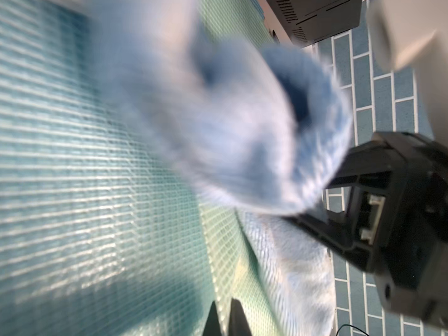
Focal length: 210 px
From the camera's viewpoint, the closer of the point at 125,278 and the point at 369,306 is the point at 125,278.
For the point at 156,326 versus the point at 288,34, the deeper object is the point at 288,34.
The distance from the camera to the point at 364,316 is 59 centimetres.
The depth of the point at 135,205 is 7 centimetres.
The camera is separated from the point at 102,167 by 6 centimetres.
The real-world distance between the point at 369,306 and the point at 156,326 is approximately 75 centimetres.
